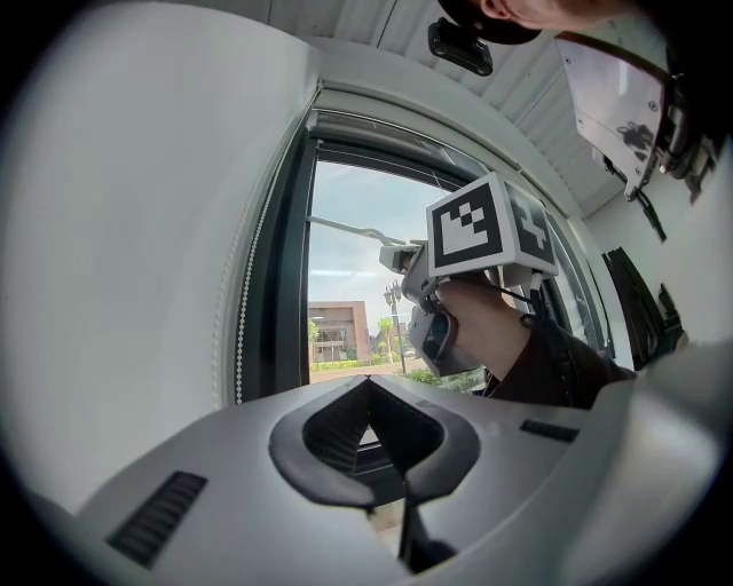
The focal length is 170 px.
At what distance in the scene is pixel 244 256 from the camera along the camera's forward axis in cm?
18.3

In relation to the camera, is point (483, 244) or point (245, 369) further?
point (245, 369)

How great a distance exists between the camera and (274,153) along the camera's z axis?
0.808ft

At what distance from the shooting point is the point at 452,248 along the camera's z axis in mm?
111

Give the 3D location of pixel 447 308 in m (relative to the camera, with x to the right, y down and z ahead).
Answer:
(0.072, 0.015, 0.146)

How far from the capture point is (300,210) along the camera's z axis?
0.28m

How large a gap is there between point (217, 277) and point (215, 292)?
14 mm

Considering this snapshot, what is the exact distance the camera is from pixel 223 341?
0.440 feet

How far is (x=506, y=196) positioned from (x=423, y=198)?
22.65 inches

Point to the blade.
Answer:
(352,229)

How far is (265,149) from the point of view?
201mm

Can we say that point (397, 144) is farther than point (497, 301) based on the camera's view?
Yes

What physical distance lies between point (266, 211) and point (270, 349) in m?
0.20

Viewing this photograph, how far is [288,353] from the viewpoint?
0.20 m

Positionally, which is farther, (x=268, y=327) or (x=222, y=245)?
(x=268, y=327)

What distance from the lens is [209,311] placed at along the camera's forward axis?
115 mm

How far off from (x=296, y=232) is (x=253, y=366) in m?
0.21

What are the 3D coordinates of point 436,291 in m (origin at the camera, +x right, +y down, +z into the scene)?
(0.061, 0.000, 0.144)
